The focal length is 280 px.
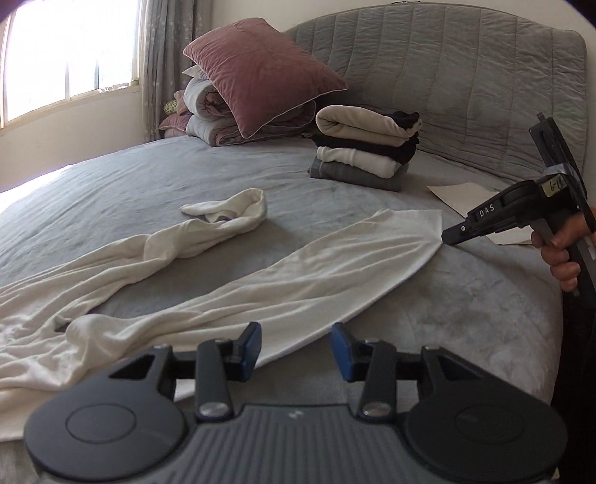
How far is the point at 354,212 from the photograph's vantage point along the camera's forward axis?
371mm

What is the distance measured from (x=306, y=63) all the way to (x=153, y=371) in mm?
999

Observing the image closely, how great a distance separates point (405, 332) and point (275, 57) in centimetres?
96.3

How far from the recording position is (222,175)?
1.777 ft

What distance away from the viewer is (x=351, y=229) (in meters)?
0.30

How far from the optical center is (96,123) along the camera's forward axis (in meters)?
1.69

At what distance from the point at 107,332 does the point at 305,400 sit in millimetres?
133

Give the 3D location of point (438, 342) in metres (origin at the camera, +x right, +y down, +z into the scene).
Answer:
(0.101, 0.057, 0.173)

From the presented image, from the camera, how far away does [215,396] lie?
65 mm

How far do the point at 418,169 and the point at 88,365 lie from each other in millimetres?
693

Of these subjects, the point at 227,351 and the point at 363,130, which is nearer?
the point at 227,351

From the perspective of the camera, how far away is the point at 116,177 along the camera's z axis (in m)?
0.62

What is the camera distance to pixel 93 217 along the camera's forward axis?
38.3cm

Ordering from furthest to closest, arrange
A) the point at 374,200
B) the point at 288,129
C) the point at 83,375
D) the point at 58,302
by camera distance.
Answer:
1. the point at 288,129
2. the point at 374,200
3. the point at 58,302
4. the point at 83,375

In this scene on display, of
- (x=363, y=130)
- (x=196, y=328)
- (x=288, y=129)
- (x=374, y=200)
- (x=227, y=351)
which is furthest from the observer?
(x=288, y=129)

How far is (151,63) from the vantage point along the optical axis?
1.63 m

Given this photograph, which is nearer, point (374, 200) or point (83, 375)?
point (83, 375)

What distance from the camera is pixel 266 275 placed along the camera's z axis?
0.24m

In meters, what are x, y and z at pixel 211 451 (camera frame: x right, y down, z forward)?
(-0.017, 0.039, 0.045)

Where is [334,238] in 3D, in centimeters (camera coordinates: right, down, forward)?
(4.0, -2.5, 28.7)

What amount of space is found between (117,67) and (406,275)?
286.6cm

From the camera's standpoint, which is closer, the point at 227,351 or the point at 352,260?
the point at 227,351

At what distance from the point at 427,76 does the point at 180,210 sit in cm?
89.7
